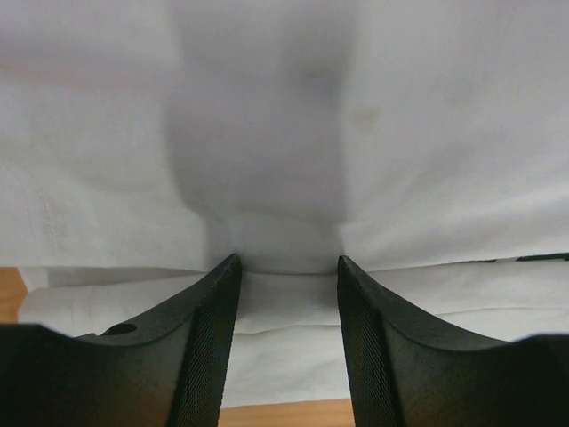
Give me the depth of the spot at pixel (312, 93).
About 116 mm
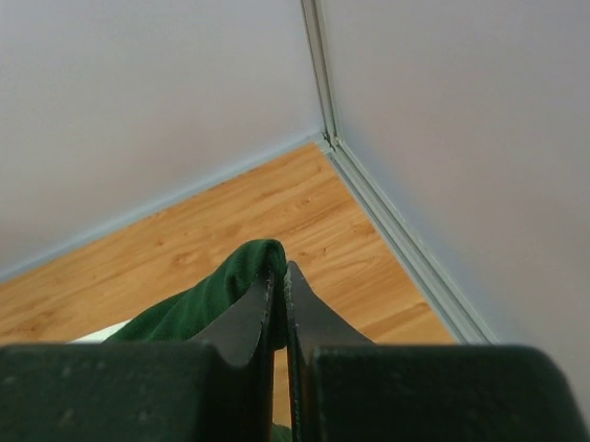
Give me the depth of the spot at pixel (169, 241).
About 840 mm
